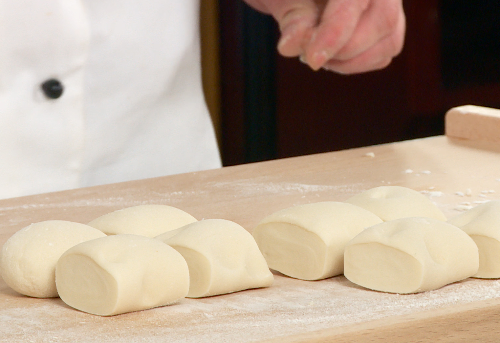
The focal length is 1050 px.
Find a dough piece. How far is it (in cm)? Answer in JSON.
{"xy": [121, 275], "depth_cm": 55.3}
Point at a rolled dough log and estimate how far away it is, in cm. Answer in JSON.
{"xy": [410, 256], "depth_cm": 58.0}
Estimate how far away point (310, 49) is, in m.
0.809
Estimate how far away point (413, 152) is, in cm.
85.8
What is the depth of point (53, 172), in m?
0.836
